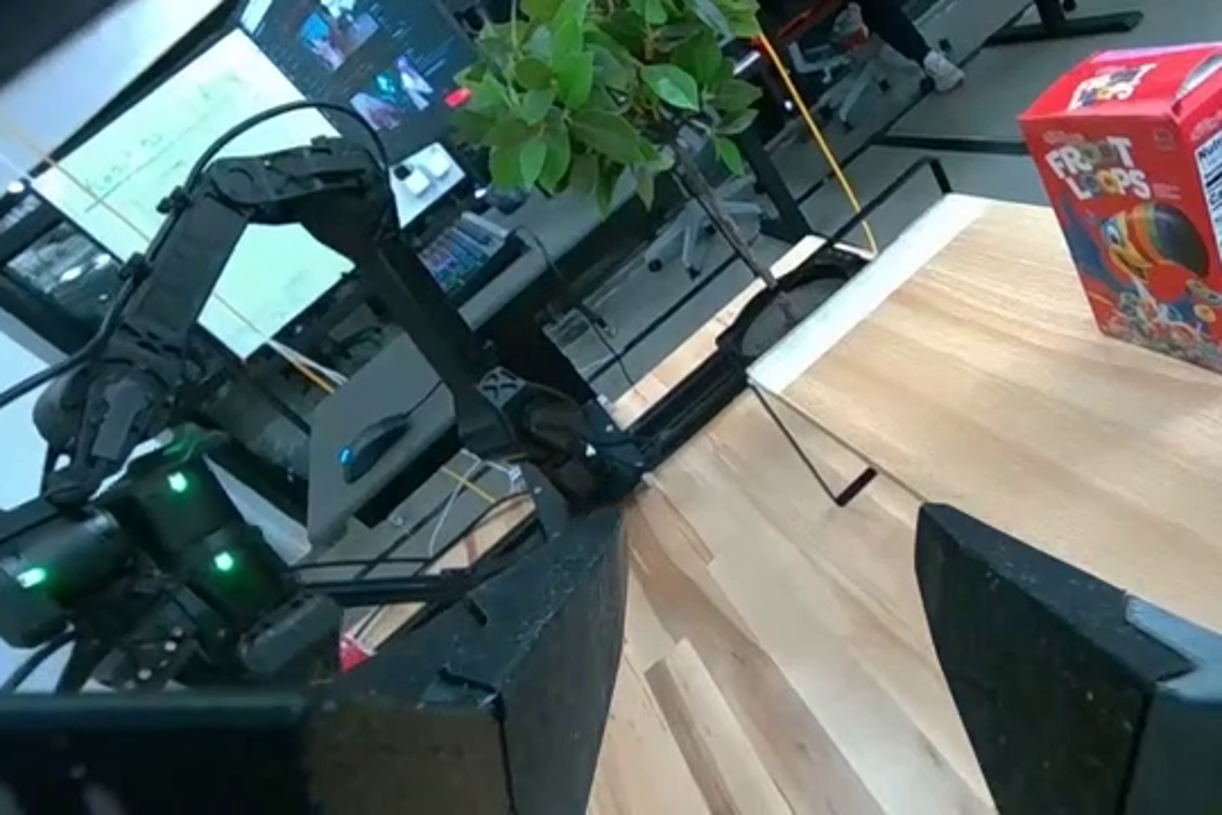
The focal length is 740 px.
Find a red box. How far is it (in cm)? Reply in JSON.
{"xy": [1152, 127], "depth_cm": 24.3}
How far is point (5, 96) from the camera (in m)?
2.73
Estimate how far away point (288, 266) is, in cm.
300.8
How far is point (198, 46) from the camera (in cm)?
283.5
